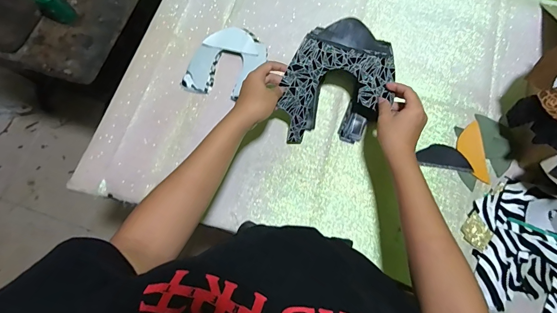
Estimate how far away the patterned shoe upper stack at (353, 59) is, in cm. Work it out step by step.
Edge pixels: (347, 17), (347, 142)
Actual size ≈ 21.9 cm
Size in pixels = 142 - 17 = 125 px
Focal length ≈ 340 px
Depth = focal length * actual size / size in pixels = 340 * 21.9 / 125 = 59.6 cm
